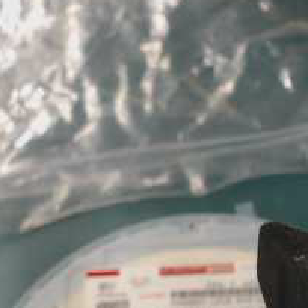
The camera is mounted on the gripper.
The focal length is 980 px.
- In this picture, how far from the camera is the spot at (307,207)? A rough figure will do. Reply in plain English.
- Maybe 42 cm.
- In this picture, how far from the camera is the spot at (162,269)? A rough figure will do. Reply in plain English.
- Maybe 41 cm.
- In this picture, how far from the camera is the spot at (92,88)? A rough figure will do. Reply in plain English.
- Maybe 47 cm.
